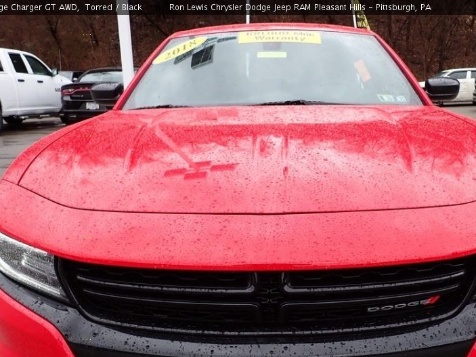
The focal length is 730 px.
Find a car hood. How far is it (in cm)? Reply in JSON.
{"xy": [270, 160], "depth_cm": 247.9}
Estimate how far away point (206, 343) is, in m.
2.168
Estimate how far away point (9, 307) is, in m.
2.355
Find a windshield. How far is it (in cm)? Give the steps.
Location: (271, 70)
Edge pixels: (145, 72), (399, 70)
Apparent span = √((399 - 145)² + (72 - 70)²) = 254 px
Real span ≈ 128.5 cm
Distance from the camera = focal length · real span / apparent span = 730 · 128.5 / 254 = 369.3 cm
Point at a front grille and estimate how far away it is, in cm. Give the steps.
Location: (272, 299)
Edge pixels: (76, 299), (468, 295)
Apparent span = √((468 - 76)² + (299 - 295)²) = 392 px
Real span ≈ 117.7 cm
Distance from the camera = focal length · real span / apparent span = 730 · 117.7 / 392 = 219.2 cm
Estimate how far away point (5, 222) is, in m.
2.365
